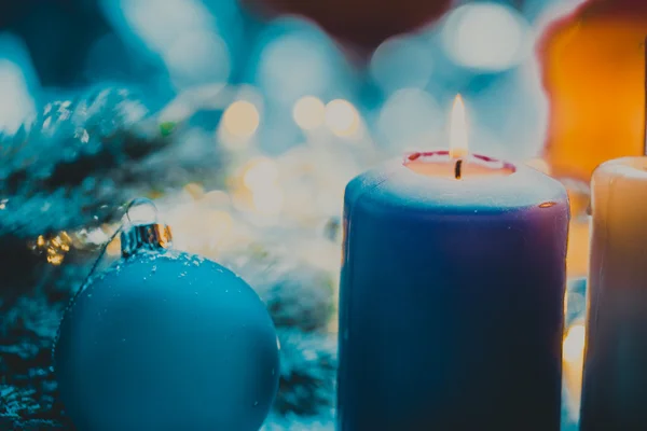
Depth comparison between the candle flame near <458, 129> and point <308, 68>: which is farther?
Point <308, 68>

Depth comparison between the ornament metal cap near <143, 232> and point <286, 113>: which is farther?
Point <286, 113>

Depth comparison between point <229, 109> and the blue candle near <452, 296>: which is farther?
Point <229, 109>

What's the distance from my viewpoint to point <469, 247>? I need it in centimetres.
Roughly 34.3 centimetres

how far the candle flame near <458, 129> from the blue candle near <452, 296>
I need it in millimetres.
Roughly 57 millimetres

